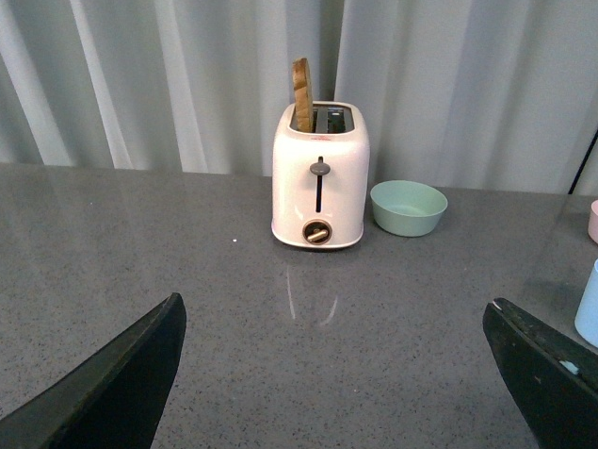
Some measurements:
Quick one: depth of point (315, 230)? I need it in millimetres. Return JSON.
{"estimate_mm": 507}
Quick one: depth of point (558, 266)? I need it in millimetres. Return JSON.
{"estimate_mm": 525}
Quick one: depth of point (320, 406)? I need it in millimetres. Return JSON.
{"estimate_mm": 339}
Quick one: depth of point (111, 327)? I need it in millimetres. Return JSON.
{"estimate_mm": 418}
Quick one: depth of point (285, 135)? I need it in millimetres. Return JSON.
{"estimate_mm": 484}
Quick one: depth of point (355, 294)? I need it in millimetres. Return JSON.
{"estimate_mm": 470}
